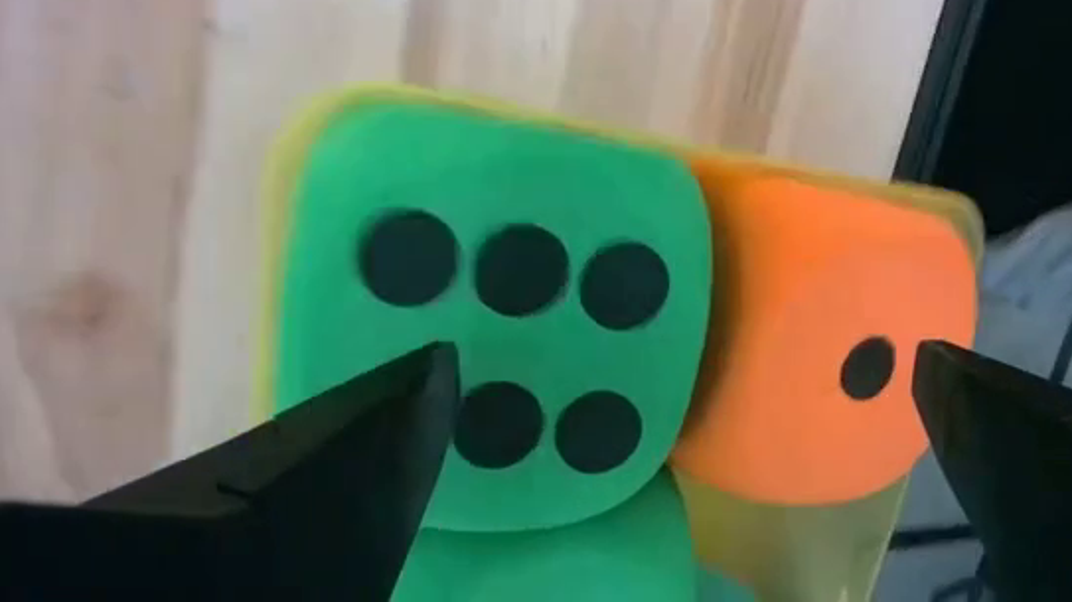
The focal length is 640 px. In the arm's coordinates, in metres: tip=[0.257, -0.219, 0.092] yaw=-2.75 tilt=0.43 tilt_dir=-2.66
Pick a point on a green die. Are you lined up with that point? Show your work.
Green die: at (490, 366)
Going straight down, the gripper lands at: (651, 328)
Gap right in the picture ~ -0.032 m
Gap up in the picture ~ -0.001 m
Picture right, in the arm's axes = (cos(yaw), sin(yaw)) = (cos(-2.75), sin(-2.75)) = (-0.924, -0.382)
Picture up, in the arm's axes = (-sin(yaw), cos(yaw)) = (0.382, -0.924)
Move = gap right * picture right + gap up * picture up = -0.032 * (-0.924, -0.382) + (-0.001) * (0.382, -0.924) = (0.029, 0.013) m
New position = tip + move = (0.257, -0.219) + (0.029, 0.013) = (0.286, -0.206) m
Distance to move = sqrt(0.029**2 + 0.013**2) = 0.032 m
Lined up (within 0.02 m)? 0.032 >= 0.02, so no
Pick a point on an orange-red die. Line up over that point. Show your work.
Orange-red die: at (836, 366)
Going straight down, the gripper lands at: (651, 328)
Gap right in the picture ~ 0.049 m
Gap up in the picture ~ -0.020 m
Picture right, in the arm's axes = (cos(yaw), sin(yaw)) = (cos(-2.75), sin(-2.75)) = (-0.924, -0.382)
Picture up, in the arm's axes = (-sin(yaw), cos(yaw)) = (0.382, -0.924)
Move = gap right * picture right + gap up * picture up = 0.049 * (-0.924, -0.382) + (-0.020) * (0.382, -0.924) = (-0.053, 0.000) m
New position = tip + move = (0.257, -0.219) + (-0.053, 0.000) = (0.204, -0.219) m
Distance to move = sqrt((-0.053)**2 + 0.000**2) = 0.053 m
Lined up to begin with (within 0.02 m)? 0.053 >= 0.02, so no
